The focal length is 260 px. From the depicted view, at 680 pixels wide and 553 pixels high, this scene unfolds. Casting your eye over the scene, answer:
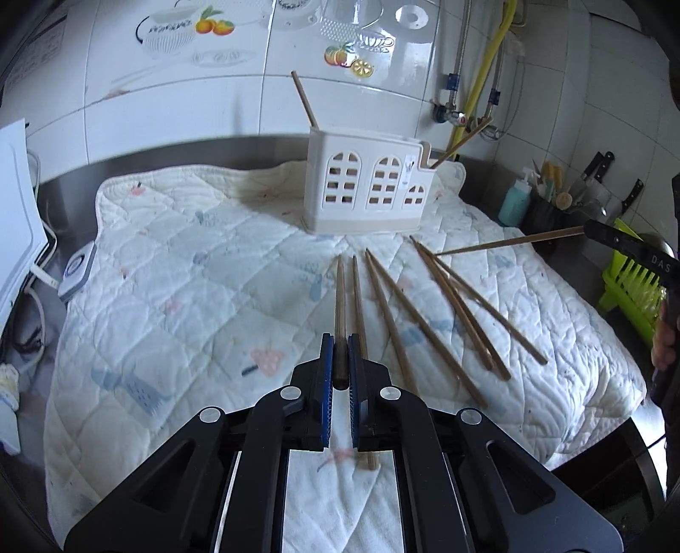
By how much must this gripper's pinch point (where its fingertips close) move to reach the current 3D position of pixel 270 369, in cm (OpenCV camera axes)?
(-5.5, 3.8, 6.0)

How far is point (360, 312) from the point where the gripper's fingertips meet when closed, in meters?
0.12

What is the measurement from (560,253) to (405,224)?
0.48 metres

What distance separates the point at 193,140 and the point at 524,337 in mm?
552

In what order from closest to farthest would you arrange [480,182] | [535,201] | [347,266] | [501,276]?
[347,266], [501,276], [535,201], [480,182]

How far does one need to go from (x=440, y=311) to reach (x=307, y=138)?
35.2 centimetres

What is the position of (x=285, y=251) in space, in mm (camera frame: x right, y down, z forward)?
(-70, -29, 316)

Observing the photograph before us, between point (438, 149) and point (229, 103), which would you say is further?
point (438, 149)

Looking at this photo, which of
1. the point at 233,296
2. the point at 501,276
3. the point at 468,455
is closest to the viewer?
the point at 468,455

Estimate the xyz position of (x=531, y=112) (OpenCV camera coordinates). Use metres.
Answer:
(0.516, -0.444, 0.470)

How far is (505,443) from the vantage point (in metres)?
0.04

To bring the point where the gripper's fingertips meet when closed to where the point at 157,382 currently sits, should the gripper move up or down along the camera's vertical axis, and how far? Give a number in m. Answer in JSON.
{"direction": "down", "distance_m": 0.049}

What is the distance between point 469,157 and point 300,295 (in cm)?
58.9

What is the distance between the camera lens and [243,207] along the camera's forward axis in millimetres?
397

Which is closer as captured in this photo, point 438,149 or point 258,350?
point 258,350

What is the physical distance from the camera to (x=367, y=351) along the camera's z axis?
219 mm

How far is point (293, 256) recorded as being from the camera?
310mm

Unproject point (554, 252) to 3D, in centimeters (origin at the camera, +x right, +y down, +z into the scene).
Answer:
(53.0, -5.6, 49.4)

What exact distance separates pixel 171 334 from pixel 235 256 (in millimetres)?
128

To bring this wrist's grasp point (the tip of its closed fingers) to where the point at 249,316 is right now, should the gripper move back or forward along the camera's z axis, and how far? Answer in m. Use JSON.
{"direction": "forward", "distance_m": 0.097}

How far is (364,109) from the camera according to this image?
43.1 centimetres

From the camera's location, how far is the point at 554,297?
12.83 inches

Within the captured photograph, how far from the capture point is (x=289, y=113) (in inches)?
15.22

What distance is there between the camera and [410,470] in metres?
0.04

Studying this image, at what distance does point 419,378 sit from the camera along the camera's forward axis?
0.20 meters

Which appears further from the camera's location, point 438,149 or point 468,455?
point 438,149

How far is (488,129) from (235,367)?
0.68 metres
